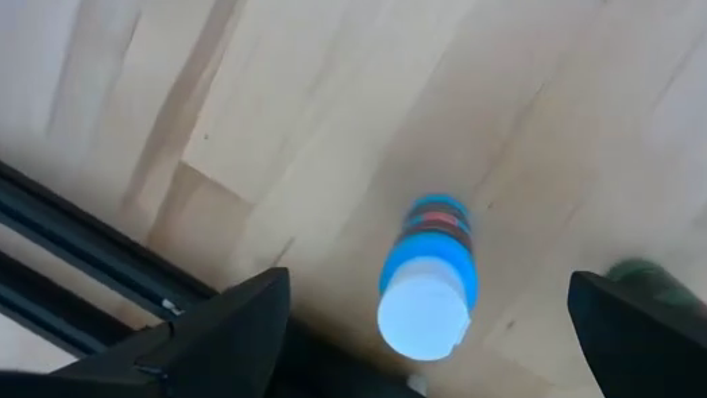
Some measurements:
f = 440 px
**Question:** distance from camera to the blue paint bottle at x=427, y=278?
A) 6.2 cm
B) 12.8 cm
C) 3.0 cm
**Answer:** B

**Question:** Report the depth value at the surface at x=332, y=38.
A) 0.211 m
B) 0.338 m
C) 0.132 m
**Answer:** A

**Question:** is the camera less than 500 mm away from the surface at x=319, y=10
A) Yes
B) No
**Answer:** A

